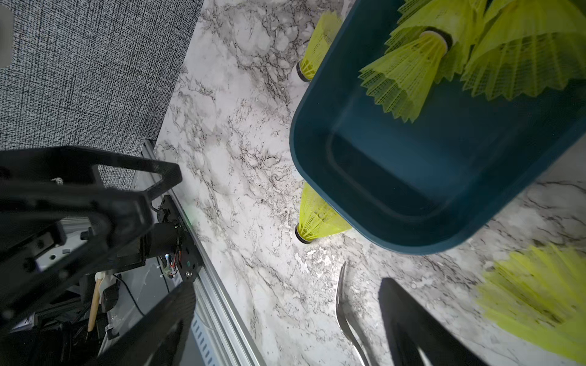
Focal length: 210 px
1. What is the depth value of the spot at (177, 250)? No need to be exact.
43 centimeters.
2. closer one? the spot at (393, 181) / the spot at (255, 199)
The spot at (393, 181).
3. When you look at this photo, can you tell me which of the two, the spot at (495, 235) or the spot at (435, 96), is positioned farther away from the camera that took it?
The spot at (435, 96).
4. Next, the distance between the spot at (495, 235) and the spot at (177, 250). No need to be exact.
49 centimeters.
5. Give me the direct distance from the spot at (390, 166) to the spot at (486, 98). No need to be exact.
9 centimeters.
6. Determine whether the spot at (486, 98) is positioned at a distance of less than 10 centimeters from the camera. True or false?
False.
